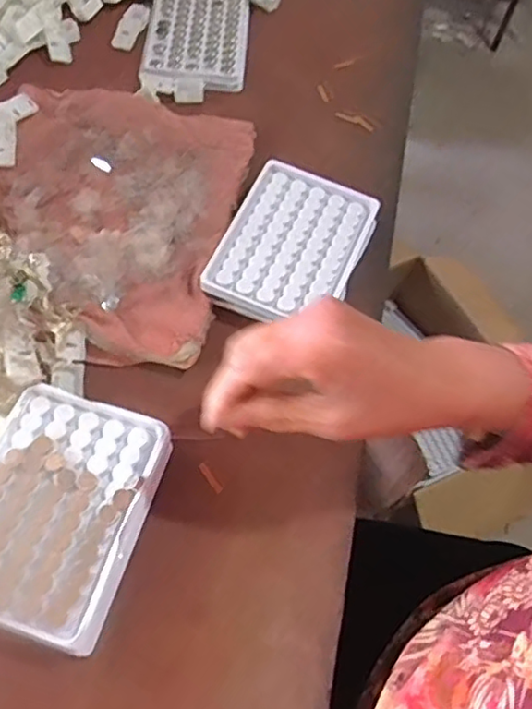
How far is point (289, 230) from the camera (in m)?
0.46
